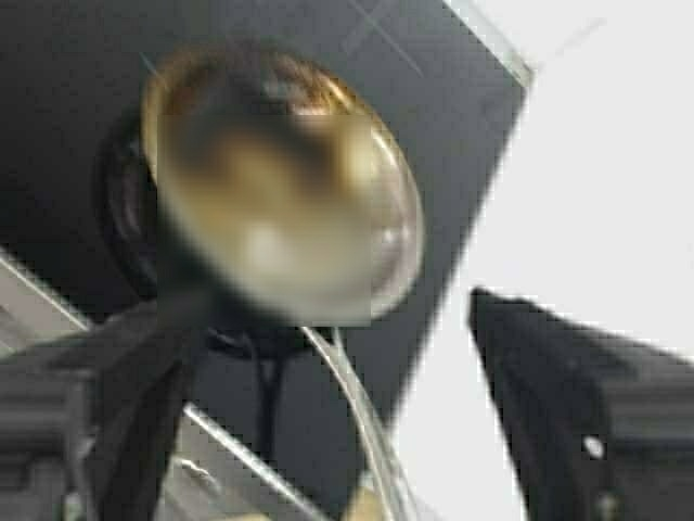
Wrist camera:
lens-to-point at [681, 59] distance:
756 mm
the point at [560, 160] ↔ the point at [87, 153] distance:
482 mm
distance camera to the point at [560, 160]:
711 mm
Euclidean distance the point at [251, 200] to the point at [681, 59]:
548 mm
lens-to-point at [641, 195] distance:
797 mm
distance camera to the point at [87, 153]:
383 mm
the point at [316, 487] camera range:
448 mm
